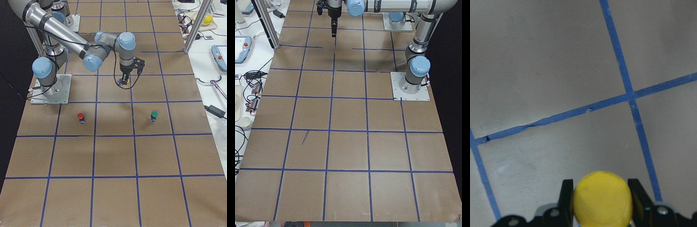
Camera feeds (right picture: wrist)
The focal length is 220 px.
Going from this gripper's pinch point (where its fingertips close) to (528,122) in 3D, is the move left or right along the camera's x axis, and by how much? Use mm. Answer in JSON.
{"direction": "left", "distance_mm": 90}

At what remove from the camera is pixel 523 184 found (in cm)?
32.6

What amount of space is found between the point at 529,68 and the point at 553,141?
108 millimetres

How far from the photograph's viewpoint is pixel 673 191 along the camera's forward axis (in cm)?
30.9

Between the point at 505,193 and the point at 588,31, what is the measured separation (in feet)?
0.864

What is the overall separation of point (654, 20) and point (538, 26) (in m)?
0.153

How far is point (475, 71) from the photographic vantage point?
31.1 cm

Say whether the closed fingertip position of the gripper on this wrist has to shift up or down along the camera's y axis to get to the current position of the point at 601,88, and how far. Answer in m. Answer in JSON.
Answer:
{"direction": "up", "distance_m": 0.092}

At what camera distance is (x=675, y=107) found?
0.966ft

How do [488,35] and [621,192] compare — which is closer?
[621,192]

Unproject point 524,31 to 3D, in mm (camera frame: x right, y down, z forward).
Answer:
(-80, -111, 298)

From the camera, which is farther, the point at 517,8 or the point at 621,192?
the point at 517,8

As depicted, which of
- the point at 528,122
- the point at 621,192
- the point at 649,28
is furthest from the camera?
the point at 528,122

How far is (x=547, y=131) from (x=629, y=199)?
194 millimetres

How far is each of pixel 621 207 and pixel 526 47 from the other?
9.63 inches

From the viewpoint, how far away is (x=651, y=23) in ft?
0.932

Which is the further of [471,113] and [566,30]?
[471,113]

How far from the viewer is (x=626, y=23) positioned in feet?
0.940

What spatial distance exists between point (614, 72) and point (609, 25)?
0.061 meters

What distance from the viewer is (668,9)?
280 millimetres

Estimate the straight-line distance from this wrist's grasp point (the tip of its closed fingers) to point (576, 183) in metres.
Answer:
0.166

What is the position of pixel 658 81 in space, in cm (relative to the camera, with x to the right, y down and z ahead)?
(10.0, -4.2, 29.2)

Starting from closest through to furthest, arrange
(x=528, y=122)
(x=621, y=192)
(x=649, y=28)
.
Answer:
(x=621, y=192)
(x=649, y=28)
(x=528, y=122)

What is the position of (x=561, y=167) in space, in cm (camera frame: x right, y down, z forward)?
(-3.2, 7.8, 31.8)

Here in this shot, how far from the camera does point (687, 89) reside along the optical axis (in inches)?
11.44

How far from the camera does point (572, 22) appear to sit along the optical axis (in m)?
0.292

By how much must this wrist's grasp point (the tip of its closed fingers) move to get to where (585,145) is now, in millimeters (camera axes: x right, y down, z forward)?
(-10, -13, 151)
